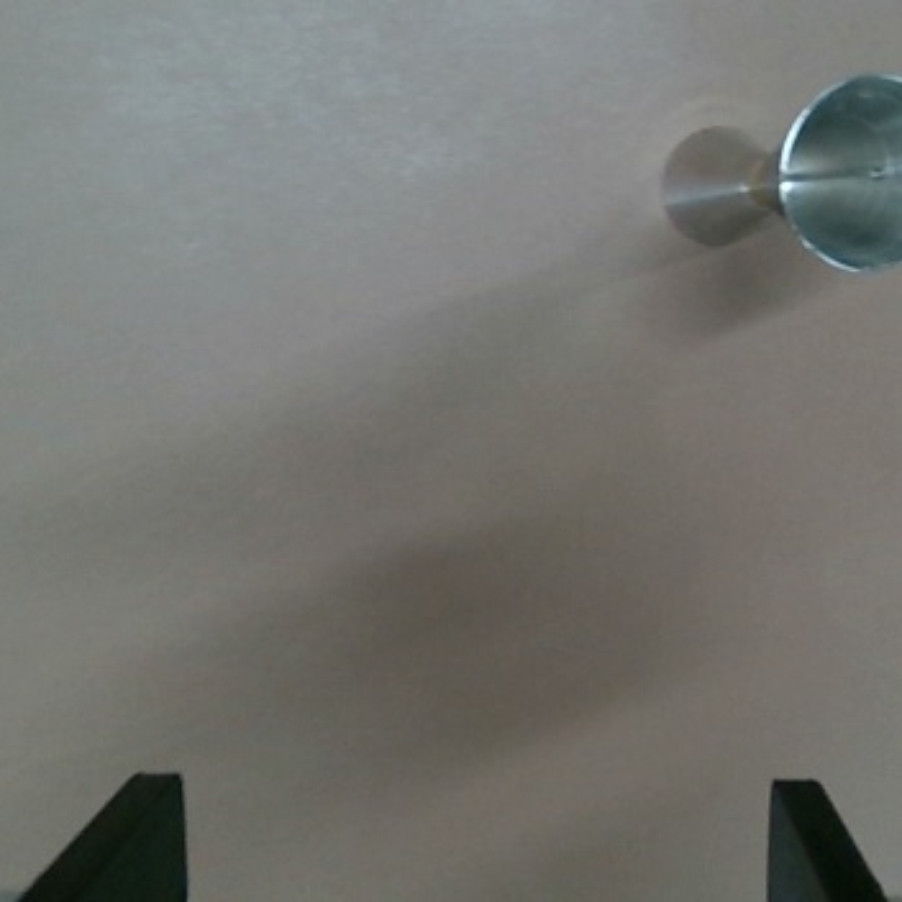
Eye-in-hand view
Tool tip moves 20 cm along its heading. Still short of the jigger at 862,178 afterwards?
no
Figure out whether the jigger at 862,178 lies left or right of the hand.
right
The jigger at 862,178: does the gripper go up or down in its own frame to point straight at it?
up
